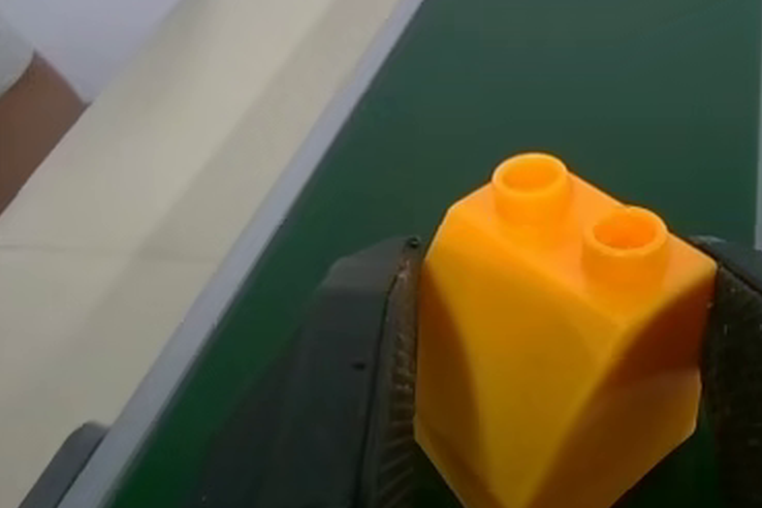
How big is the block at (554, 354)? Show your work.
Actual size ~ 3.8 cm
Edge pixels: (438, 230), (657, 464)
Size in pixels = sqrt((657 - 438)**2 + (464 - 230)**2) = 320 px
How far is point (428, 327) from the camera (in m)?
0.099
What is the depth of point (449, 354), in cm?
9.6
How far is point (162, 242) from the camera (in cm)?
25.8
